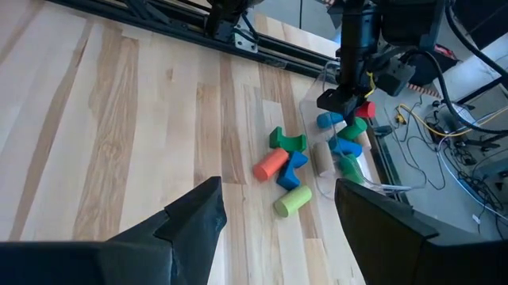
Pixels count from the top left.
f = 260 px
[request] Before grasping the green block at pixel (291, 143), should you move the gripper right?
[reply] yes
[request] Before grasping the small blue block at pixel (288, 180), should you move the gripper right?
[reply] yes
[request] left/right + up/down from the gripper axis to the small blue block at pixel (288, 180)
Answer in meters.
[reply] right: 0.038 m and down: 0.148 m
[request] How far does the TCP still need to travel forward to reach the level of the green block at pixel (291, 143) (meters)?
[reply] 0.347 m
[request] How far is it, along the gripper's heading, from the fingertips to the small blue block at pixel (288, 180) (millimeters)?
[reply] 277 mm
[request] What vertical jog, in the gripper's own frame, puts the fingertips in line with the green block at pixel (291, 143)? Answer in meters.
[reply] down: 0.110 m
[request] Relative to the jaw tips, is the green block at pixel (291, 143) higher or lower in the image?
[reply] higher
